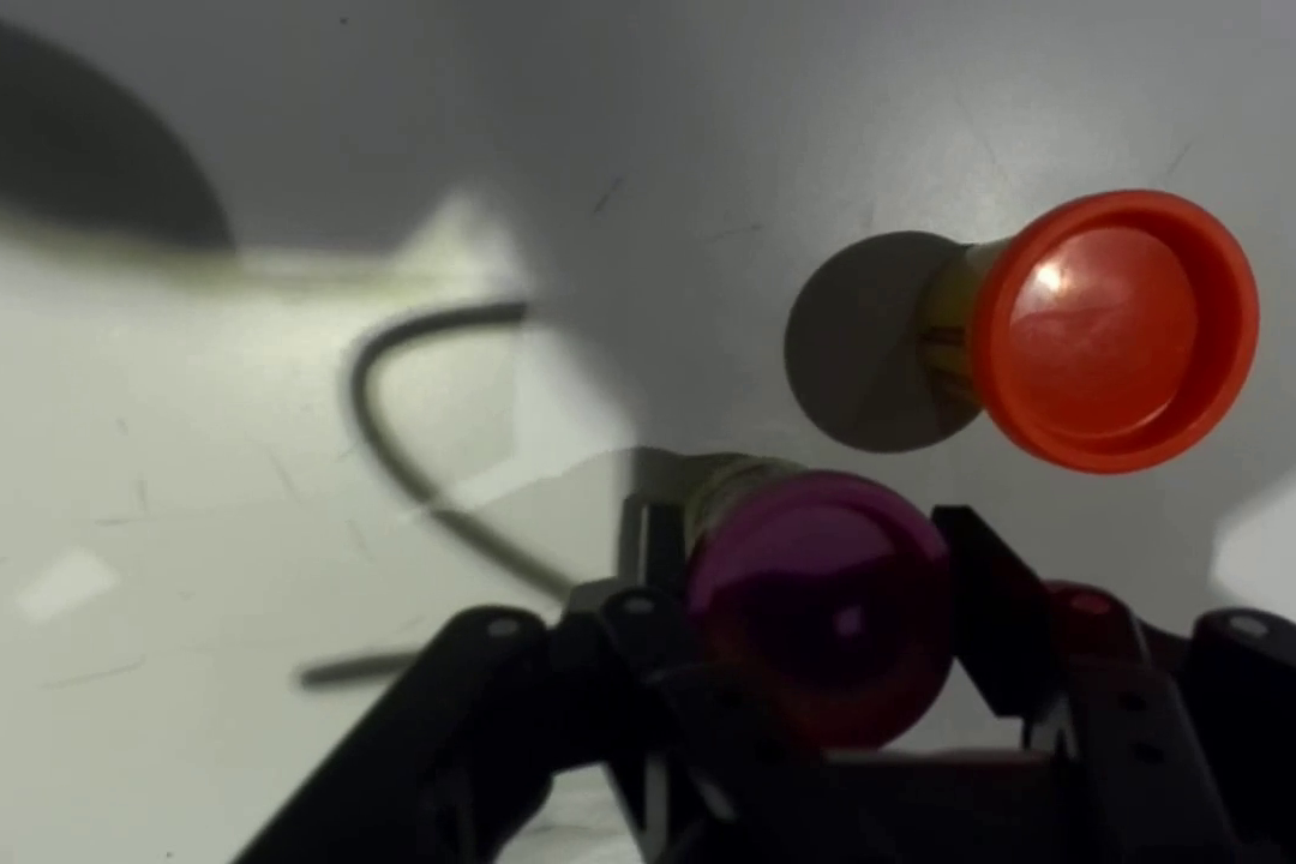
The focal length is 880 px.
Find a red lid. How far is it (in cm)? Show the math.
Location: (1113, 337)
Opposite edges: (1068, 466), (1162, 193)
Size in pixels = sqrt((1162 - 1068)^2 + (466 - 193)^2) = 289 px
Physical size: about 5.0 cm
Depth = focal length * physical size / size in pixels = 880 * 5.0 / 289 = 15.2 cm
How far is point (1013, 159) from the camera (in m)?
0.205
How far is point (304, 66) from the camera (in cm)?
19.2
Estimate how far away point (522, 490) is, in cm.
21.2
